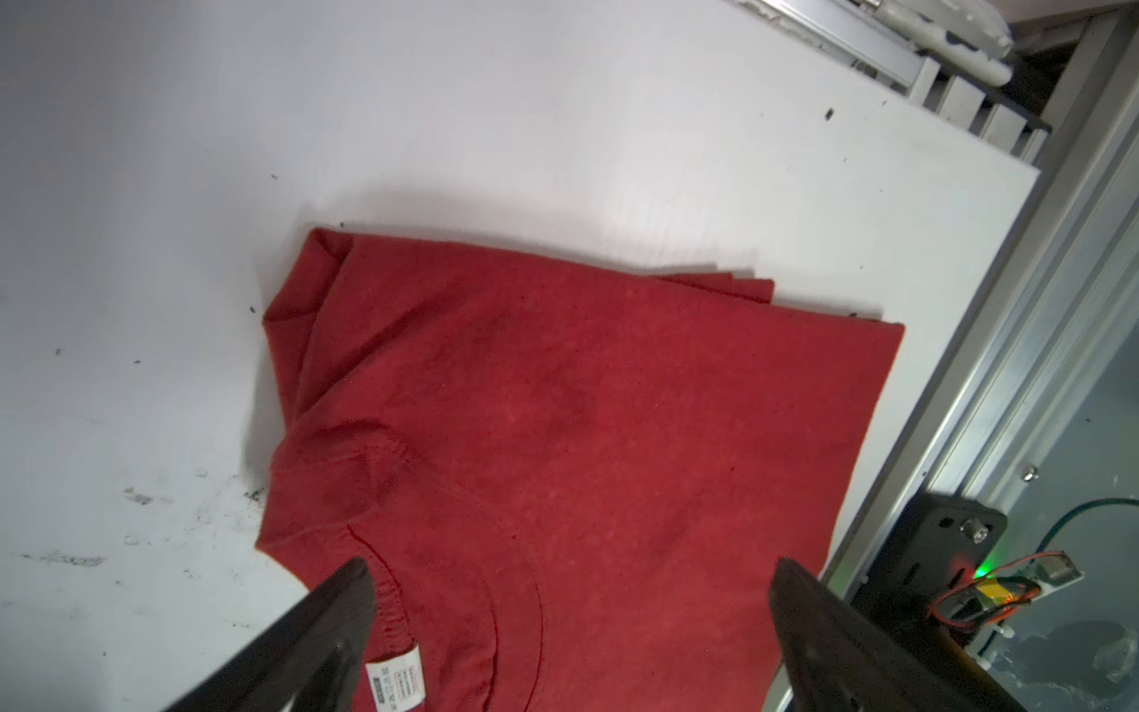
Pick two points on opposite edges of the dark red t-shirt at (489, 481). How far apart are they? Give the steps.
Real span ~ 23.8 cm
Endpoints: (274, 456), (833, 523)
Span in the image = sqrt((833 - 274)**2 + (523 - 456)**2) = 563 px
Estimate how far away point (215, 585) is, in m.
0.150
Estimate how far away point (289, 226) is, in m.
0.117
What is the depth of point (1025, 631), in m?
0.287
